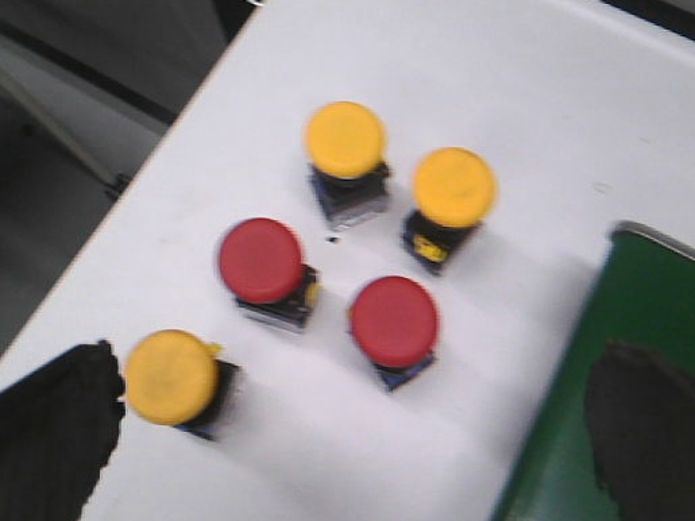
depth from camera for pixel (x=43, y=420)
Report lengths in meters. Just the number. 0.082
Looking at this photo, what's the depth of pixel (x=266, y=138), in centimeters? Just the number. 38.5
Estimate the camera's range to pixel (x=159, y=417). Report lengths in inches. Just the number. 10.4
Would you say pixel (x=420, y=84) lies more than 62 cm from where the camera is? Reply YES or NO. NO
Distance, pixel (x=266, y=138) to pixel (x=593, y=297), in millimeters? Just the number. 203
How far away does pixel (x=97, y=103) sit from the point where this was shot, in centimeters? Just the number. 124.6
